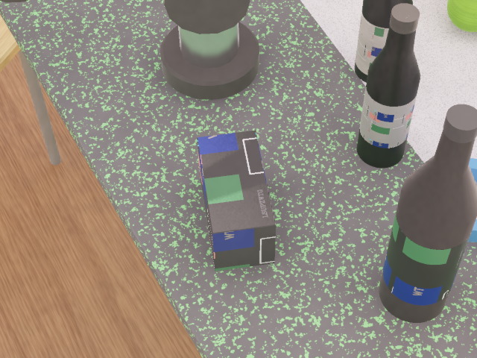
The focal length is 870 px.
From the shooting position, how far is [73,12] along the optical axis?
1.275 metres

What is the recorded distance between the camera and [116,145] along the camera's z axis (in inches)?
44.19

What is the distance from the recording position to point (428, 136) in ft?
3.687

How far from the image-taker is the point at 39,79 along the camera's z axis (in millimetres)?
1220

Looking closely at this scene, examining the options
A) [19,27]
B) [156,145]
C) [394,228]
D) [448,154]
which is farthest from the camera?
[19,27]

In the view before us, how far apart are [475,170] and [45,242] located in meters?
1.312

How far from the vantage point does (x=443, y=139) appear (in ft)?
2.508

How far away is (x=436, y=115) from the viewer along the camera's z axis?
1.146m

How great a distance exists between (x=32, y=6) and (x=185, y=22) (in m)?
0.329

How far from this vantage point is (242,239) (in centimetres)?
96.2

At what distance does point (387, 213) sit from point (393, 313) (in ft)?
0.452

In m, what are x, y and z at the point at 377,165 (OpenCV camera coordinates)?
(0.174, -0.017, 1.091)

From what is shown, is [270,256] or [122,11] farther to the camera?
[122,11]

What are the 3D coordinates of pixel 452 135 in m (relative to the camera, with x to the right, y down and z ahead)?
(0.184, -0.037, 0.748)

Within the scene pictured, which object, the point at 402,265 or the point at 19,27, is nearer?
the point at 402,265

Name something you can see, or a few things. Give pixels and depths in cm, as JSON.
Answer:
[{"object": "box", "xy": [236, 201], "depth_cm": 96.9}]

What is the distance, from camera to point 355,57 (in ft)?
3.876

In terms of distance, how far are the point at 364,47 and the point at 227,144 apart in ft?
0.828
